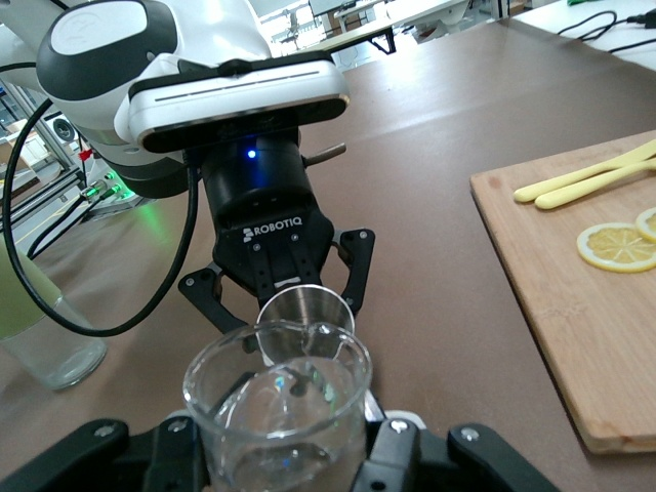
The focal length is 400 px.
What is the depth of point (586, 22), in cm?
90.1
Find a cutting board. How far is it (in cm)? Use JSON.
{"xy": [590, 317], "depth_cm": 26.4}
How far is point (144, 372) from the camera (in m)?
0.40
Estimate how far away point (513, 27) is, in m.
1.12
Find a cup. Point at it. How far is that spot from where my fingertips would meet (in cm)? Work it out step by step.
Where the fingertips would meet: at (304, 392), depth ≈ 16.4 cm
Cup: at (279, 415), depth ≈ 11.2 cm
Ahead = object depth − fingertip depth = 11.2 − 16.4 = -5.2 cm
Right of the fingertips ≈ -0.4 cm
Down from the fingertips ≈ -1.2 cm
Distance = √(ahead² + right² + down²) = √((-5.2)² + (-0.4)² + (-1.2)²) = 5.4 cm
